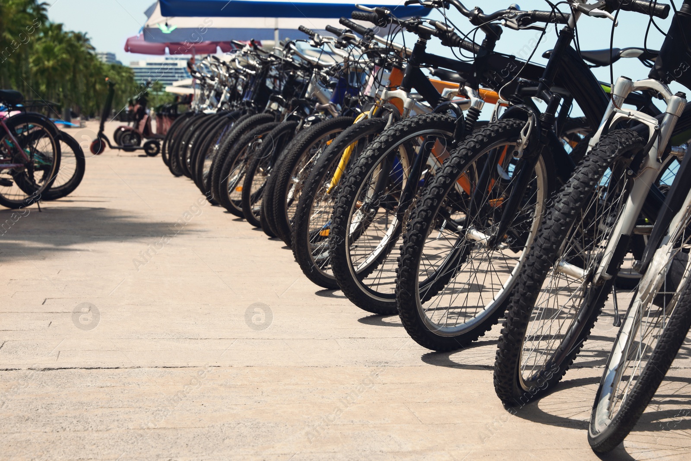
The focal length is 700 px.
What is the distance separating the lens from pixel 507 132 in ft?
8.54

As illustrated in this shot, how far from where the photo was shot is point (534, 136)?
262 centimetres

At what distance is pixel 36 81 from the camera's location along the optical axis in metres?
79.5

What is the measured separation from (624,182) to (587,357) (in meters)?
0.95

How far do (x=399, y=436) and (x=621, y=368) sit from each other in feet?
2.19

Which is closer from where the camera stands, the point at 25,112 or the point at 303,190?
the point at 303,190

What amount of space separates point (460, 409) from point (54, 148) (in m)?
5.43

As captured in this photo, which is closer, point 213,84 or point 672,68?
point 672,68

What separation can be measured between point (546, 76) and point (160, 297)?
6.87ft

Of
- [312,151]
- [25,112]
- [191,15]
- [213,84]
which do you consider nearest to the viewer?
[312,151]

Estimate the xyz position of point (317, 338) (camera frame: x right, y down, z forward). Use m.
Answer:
(-0.12, 0.46, 2.98)

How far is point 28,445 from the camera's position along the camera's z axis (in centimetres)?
191

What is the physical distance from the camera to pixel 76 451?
6.21 ft

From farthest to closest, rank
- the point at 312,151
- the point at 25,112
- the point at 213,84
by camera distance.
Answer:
1. the point at 213,84
2. the point at 25,112
3. the point at 312,151

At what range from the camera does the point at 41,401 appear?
2.20 meters

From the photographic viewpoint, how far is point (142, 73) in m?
8.55

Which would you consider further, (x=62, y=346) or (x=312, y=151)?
(x=312, y=151)

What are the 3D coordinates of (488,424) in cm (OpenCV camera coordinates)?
(44, 60, 218)

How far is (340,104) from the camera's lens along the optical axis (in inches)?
216

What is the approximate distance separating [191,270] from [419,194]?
144 cm

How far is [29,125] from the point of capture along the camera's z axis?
21.6ft

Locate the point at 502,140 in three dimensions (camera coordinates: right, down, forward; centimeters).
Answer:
(58, -33, 261)

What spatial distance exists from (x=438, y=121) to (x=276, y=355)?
1.20 metres
